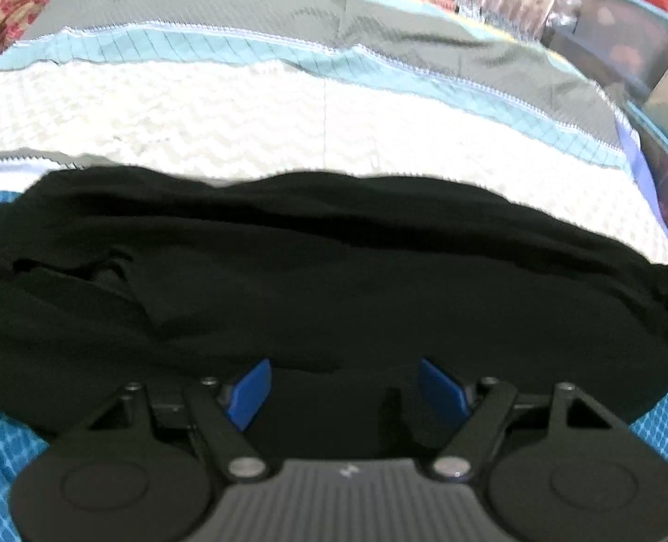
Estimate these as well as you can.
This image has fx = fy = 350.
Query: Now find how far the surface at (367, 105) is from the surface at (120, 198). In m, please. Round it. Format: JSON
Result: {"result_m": 0.32}
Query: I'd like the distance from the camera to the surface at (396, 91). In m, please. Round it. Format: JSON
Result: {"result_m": 0.45}
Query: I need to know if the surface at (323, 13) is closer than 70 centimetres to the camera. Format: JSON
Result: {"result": true}
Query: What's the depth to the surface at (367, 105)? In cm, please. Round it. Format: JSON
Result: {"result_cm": 40}
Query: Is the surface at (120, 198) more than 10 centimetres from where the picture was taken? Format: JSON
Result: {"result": true}
